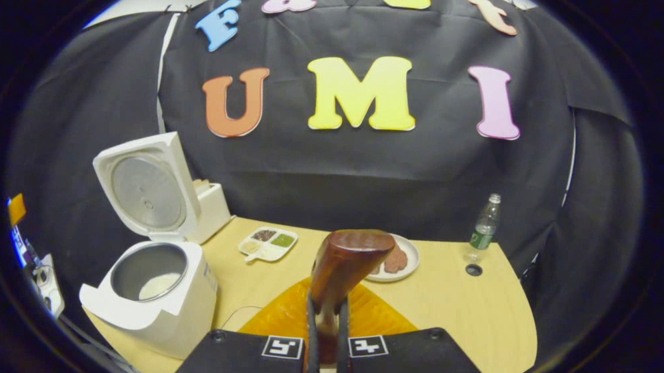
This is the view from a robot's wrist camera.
1. Checking: how far is point 261,186 from point 207,268, in centimeters?
49.2 centimeters.
2. If you measured straight from point 490,188 to point 243,128 with a ruler, what would you get, in centimeters?
95.6 centimeters.
3. What distance is point 490,188 from the camera at, in centimeters?
62.2 centimeters.
